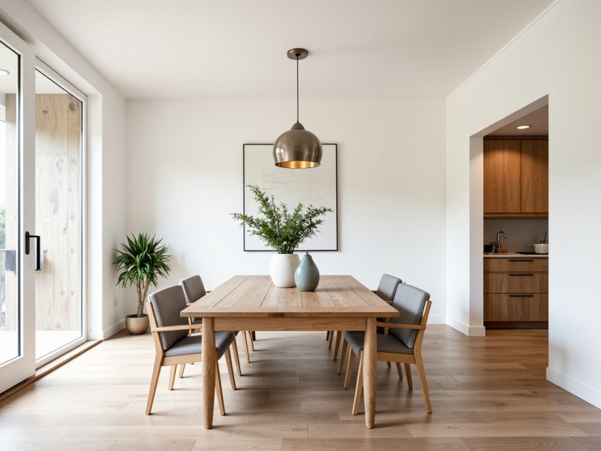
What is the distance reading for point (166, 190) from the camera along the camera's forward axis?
520 centimetres

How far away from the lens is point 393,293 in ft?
10.5

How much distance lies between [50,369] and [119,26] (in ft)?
9.64

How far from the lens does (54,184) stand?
4.21 metres

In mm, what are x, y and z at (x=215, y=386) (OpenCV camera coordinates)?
(-544, 1029, 2579)

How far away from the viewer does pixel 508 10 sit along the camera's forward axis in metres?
3.17

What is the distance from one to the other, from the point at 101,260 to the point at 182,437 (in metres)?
2.75

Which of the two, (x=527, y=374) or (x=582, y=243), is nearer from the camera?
(x=582, y=243)

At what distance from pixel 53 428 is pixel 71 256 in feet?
7.68

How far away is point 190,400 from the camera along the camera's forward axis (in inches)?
110

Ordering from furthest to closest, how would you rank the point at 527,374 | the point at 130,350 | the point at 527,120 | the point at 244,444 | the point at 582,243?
the point at 527,120, the point at 130,350, the point at 527,374, the point at 582,243, the point at 244,444

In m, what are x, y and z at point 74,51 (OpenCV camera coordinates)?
(-2.14, -1.64, 3.80)

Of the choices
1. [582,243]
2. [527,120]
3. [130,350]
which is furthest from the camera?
[527,120]

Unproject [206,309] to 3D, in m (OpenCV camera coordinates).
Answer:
(-0.55, 0.49, 2.33)

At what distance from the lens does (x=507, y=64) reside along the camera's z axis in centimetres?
380

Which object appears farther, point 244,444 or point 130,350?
point 130,350

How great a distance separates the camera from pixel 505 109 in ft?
12.5

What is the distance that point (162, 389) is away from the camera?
3.01 m

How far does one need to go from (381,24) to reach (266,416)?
312 cm

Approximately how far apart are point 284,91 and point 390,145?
153 cm

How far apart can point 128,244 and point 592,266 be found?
4.81 metres

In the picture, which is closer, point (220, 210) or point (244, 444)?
point (244, 444)

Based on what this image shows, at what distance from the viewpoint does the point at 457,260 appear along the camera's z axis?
4989 mm
